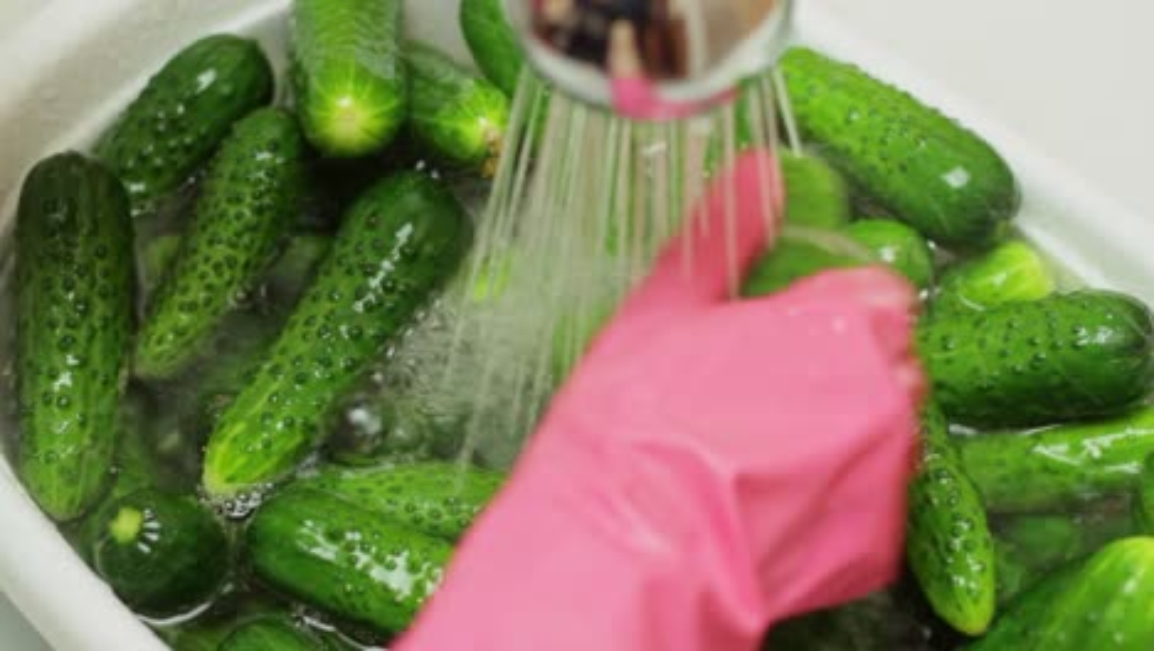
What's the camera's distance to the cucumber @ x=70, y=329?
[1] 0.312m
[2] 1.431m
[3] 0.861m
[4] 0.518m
[3] 0.861m
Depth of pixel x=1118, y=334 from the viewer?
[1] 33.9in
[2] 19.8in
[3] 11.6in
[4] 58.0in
[1] 33.9in
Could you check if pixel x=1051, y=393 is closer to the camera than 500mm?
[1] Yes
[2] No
[2] No
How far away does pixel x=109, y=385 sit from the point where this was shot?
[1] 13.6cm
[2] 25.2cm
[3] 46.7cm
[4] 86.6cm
[4] 86.6cm
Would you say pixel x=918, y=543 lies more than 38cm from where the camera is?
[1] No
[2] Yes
[2] Yes
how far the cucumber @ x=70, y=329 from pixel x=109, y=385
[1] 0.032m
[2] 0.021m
[2] 0.021m
